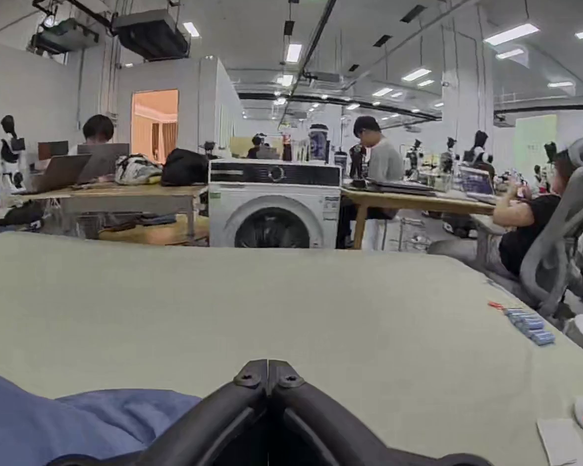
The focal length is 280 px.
**Question:** Are the camera and point (300, 218) separated by more than 60 centimetres?
(A) Yes
(B) No
**Answer:** (A) Yes

**Question:** Taking point (215, 213) as the reference, how far behind it is point (260, 20) in depth?
(A) 539 centimetres
(B) 922 centimetres
**Answer:** (A) 539 centimetres

**Question:** Where along the depth axis is point (247, 84), counting from the camera?
(A) 1443 centimetres
(B) 759 centimetres
**Answer:** (B) 759 centimetres

**Question:** Tell me the distance between the camera and point (127, 10).
(A) 405 centimetres
(B) 593 centimetres
**Answer:** (A) 405 centimetres

**Question:** Depth estimate for point (446, 168), please.
(A) 470 centimetres
(B) 997 centimetres
**Answer:** (A) 470 centimetres

**Question:** Check whether the distance from the camera to point (338, 196) exceeds 70 centimetres.
(A) No
(B) Yes
**Answer:** (B) Yes

**Question:** How much distance lies between point (247, 84) and point (215, 213), point to point?
(A) 379 centimetres
(B) 776 centimetres
(C) 90 centimetres
(D) 185 centimetres
**Answer:** (B) 776 centimetres

